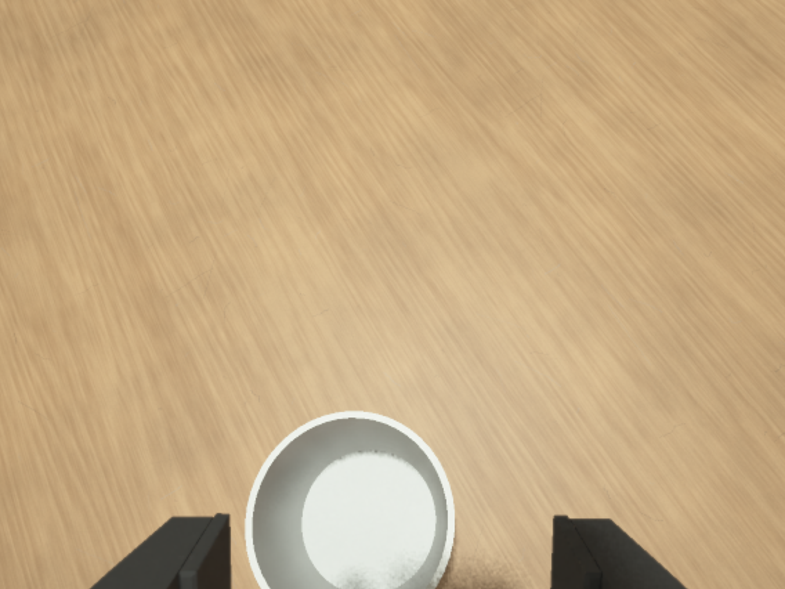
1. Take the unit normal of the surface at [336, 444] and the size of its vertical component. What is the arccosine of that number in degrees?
84°.
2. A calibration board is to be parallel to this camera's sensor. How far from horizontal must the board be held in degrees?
22°.
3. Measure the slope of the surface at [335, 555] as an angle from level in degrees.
0°.
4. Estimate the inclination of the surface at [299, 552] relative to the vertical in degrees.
9°.
